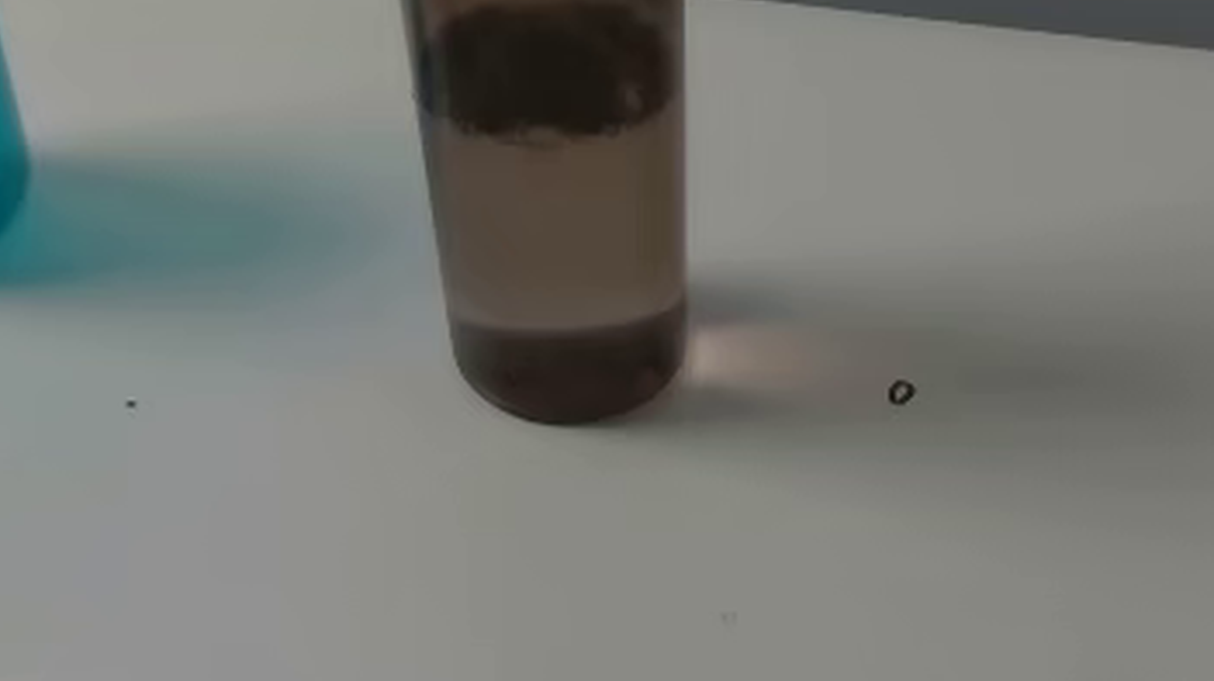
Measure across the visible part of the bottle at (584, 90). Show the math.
Physical size: about 5.9 cm
Edges: (415, 92), (681, 90)
Size in the image = sqrt((681 - 415)^2 + (92 - 90)^2) = 266 px
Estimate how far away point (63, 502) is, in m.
0.52
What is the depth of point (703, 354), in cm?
56.5
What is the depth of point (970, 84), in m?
0.65
